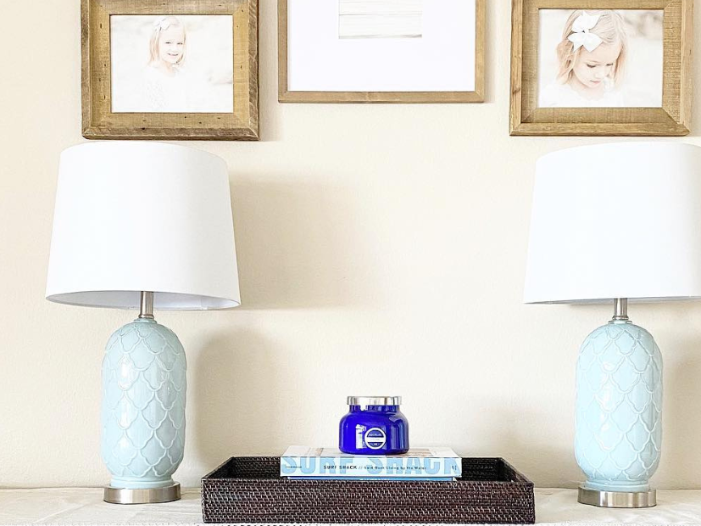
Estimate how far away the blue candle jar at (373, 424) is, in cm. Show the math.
Edges: (339, 425), (408, 425)
Actual span: about 11.1 cm
Apparent span = 408 - 339 = 69 px
Focal length: about 990 px
Depth = focal length * actual span / apparent span = 990 * 11.1 / 69 = 159.3 cm
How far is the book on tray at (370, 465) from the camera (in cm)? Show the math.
Edges: (280, 463), (462, 465)
Actual span: about 28.1 cm
Apparent span = sqrt((462 - 280)^2 + (465 - 463)^2) = 182 px
Depth = focal length * actual span / apparent span = 990 * 28.1 / 182 = 152.9 cm
